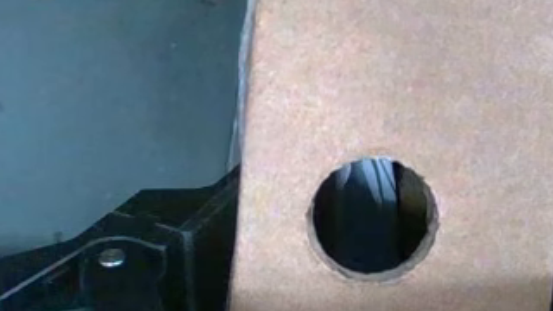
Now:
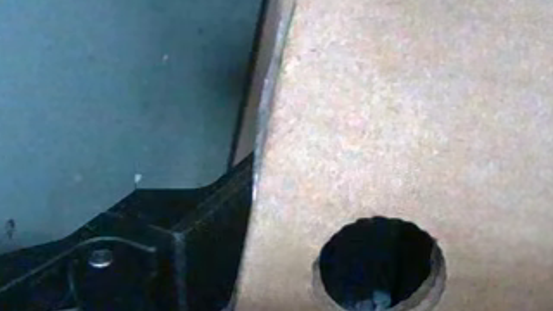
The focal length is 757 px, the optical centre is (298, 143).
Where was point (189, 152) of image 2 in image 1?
[197, 169]
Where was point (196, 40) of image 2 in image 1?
[194, 83]
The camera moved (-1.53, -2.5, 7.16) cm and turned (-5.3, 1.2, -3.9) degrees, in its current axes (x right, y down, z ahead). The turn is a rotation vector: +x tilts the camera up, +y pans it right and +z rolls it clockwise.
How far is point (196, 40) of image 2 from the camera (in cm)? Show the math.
Same point in image 1: (194, 83)
Lens distortion: small
Without the rotation = (194, 83) rotated by (5.3, -1.2, 3.9) degrees = (183, 4)
Shift in y = 4 - 40 = -36 px
Pixels from centre = 4 - 143 = -139 px
Depth = (focal length * move down - pixels from centre * move ahead) / shift = (757 * (-2.5) - (-139) * 7.16) / (-36) = (-1892.5 - (-995.24)) / (-36) = -897.26 / (-36) = 24.9 cm
